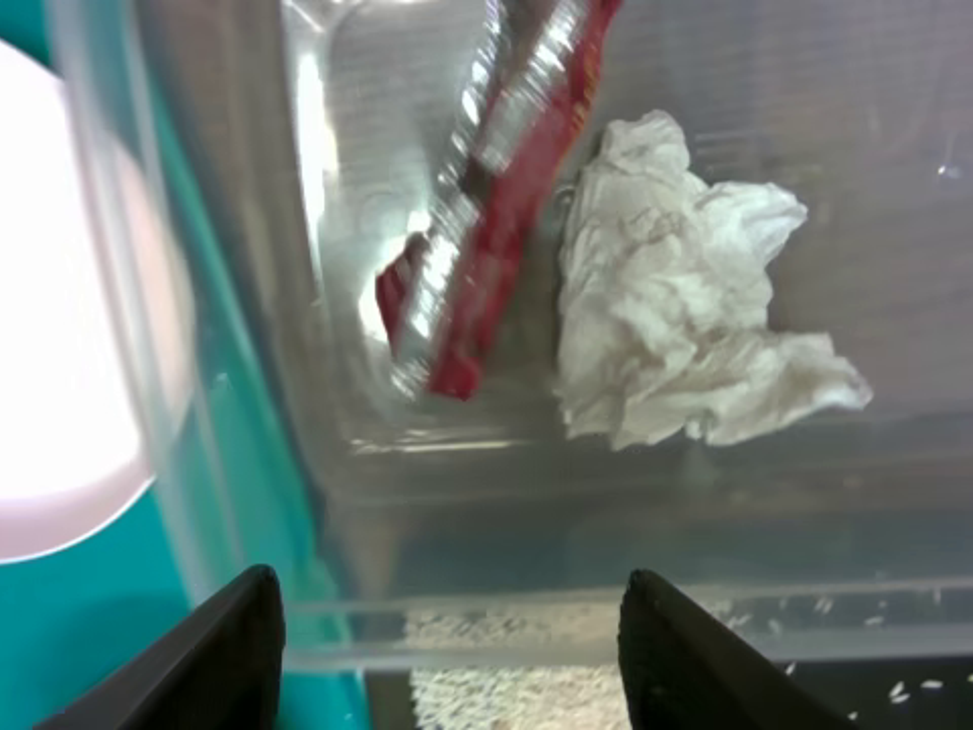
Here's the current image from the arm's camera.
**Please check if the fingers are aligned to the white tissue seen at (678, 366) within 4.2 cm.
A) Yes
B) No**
B

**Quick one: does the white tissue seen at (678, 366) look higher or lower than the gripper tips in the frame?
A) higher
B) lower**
A

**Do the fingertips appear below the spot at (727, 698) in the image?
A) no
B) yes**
A

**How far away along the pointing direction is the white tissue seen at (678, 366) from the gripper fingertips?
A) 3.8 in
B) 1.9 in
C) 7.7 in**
A

